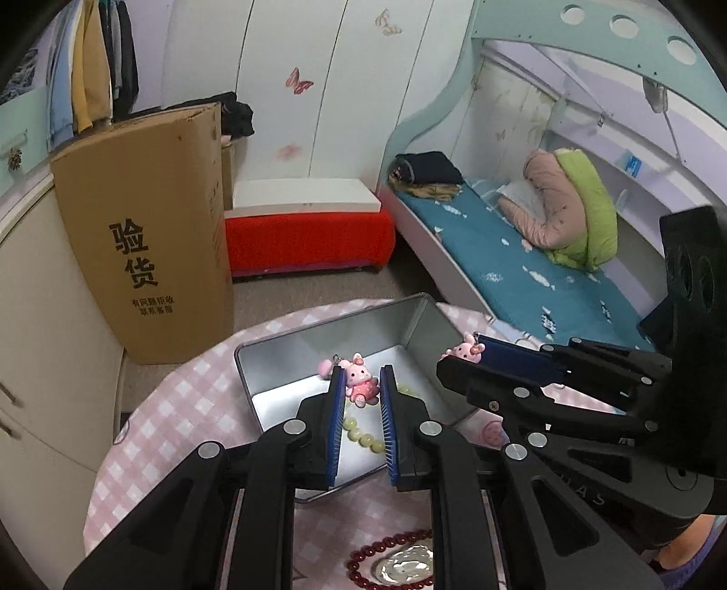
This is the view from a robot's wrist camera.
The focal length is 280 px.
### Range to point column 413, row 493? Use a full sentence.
In this image, the depth of point column 413, row 493 is roughly 16.7 centimetres.

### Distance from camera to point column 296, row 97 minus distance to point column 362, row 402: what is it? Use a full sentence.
Point column 296, row 97 is more remote from the camera than point column 362, row 402 by 87.1 centimetres.

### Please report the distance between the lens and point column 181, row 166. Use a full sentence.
The depth at point column 181, row 166 is 46.7 centimetres.

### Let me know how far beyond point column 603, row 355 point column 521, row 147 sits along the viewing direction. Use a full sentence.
Point column 521, row 147 is farther from the camera than point column 603, row 355 by 138.8 centimetres.

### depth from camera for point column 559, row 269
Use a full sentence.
The range from the camera to point column 559, row 269 is 112.9 centimetres.

